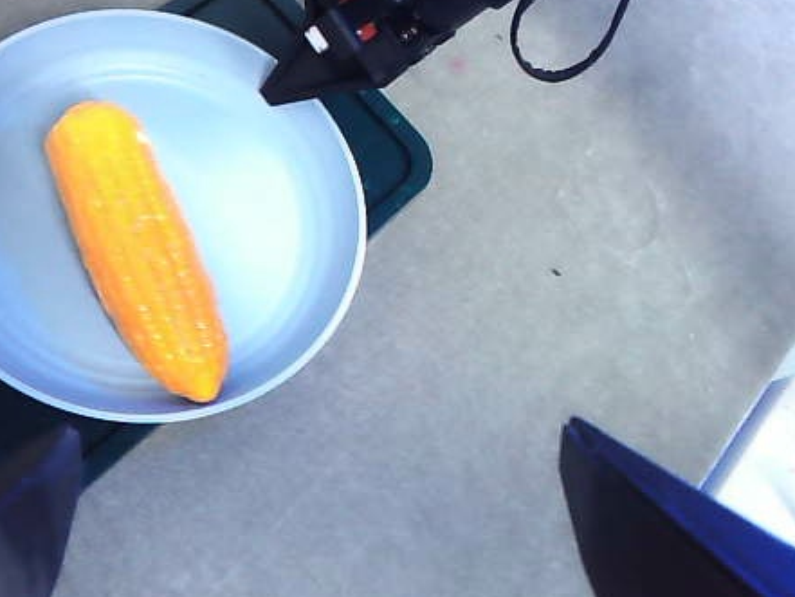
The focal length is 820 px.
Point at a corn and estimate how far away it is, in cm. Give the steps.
Position in the image: (132, 233)
Endpoints: (76, 104), (203, 401)
Apparent size = √((203 − 76)² + (401 − 104)²) = 323 px
True size ≈ 14.9 cm
Distance = focal length × true size ÷ apparent size = 820 × 14.9 ÷ 323 = 37.8 cm
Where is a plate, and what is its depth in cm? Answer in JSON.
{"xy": [264, 175], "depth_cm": 41.8}
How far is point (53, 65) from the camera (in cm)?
39.8
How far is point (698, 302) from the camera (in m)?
0.471
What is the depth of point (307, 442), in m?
0.381
